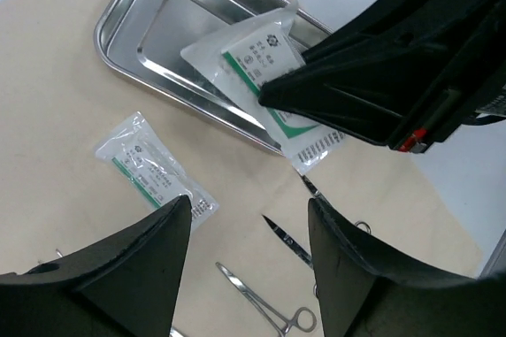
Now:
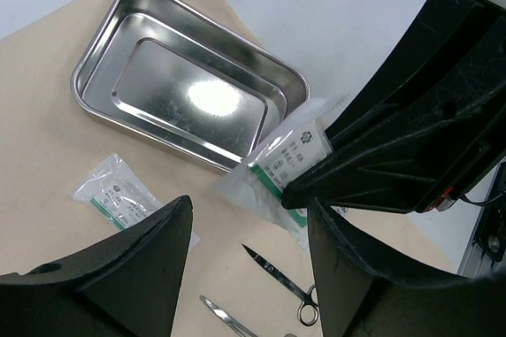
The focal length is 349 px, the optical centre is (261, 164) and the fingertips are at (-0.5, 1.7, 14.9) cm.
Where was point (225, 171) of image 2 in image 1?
[248, 137]
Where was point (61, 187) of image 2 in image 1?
[83, 143]
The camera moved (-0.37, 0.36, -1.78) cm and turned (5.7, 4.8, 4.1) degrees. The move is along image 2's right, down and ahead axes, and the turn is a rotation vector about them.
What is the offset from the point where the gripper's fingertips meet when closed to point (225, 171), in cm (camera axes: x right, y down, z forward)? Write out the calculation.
Match in image 1: (248, 137)
Lens distortion: small
Without the rotation = (248, 137) rotated by (-5.7, -4.8, -4.1) degrees = (218, 174)
Parallax in x = 218 - 225 = -7 px, too small to triangulate
Depth by eye ≈ 37.5 cm
Right of the camera = (x - centre x) · depth / focal length = (225 - 261) · 37.5 / 349 = -3.9 cm
Down from the camera = (y - centre y) · depth / focal length = (171 - 164) · 37.5 / 349 = 0.8 cm
Offset = (right, down, depth) - fingertips = (-3.9, 0.8, 37.5) - (-0.5, 1.7, 14.9) = (-3.4, -0.9, 22.6) cm
Would the fingertips close on that exact spot? no
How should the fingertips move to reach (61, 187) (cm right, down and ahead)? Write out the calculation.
Match in image 1: (83, 143)
Lens distortion: small, but the parallax is too slight for a reliable depth
Depth by eye ≈ 33.0 cm
Right of the camera ≈ -19.2 cm
Down from the camera ≈ 2.2 cm
Offset = (right, down, depth) - fingertips = (-19.2, 2.2, 33.0) - (-0.5, 1.7, 14.9) = (-18.7, 0.5, 18.1) cm
Would the fingertips close on that exact spot? no
